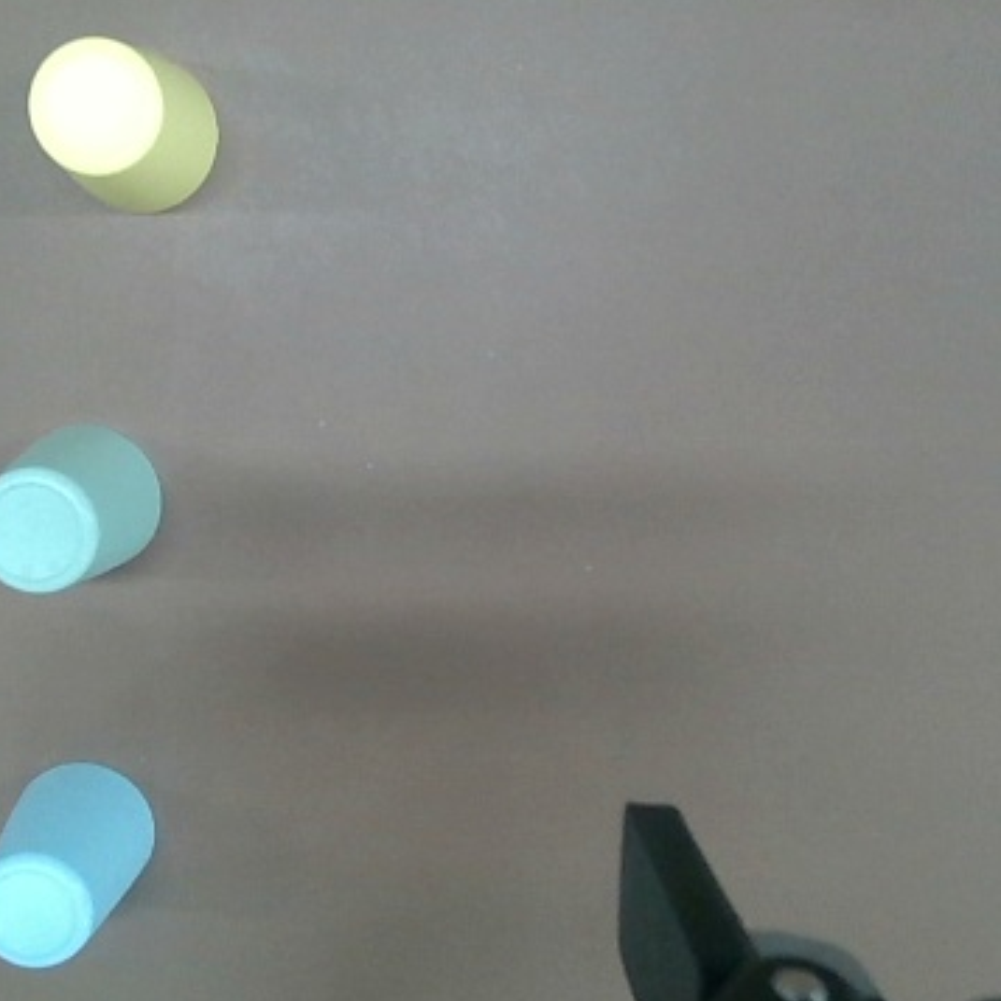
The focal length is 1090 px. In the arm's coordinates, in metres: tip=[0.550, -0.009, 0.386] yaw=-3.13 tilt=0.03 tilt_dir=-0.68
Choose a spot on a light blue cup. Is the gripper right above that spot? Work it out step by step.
Light blue cup: at (71, 511)
Spot straight below the gripper: (377, 478)
Offset right in the picture ≈ -0.129 m
Offset up in the picture ≈ -0.001 m
Picture right, in the arm's axes = (cos(yaw), sin(yaw)) = (cos(-3.13), sin(-3.13)) = (-1.000, -0.012)
Picture up, in the arm's axes = (-sin(yaw), cos(yaw)) = (0.012, -1.000)
Move = offset right * picture right + offset up * picture up = -0.129 * (-1.000, -0.012) + (-0.001) * (0.012, -1.000) = (0.129, 0.003) m
New position = tip + move = (0.550, -0.009) + (0.129, 0.003) = (0.679, -0.006) m
Length of the move = sqrt(0.129^2 + 0.003^2) = 0.129 m
Lined up (within 0.02 m)? 0.129 >= 0.02, so no
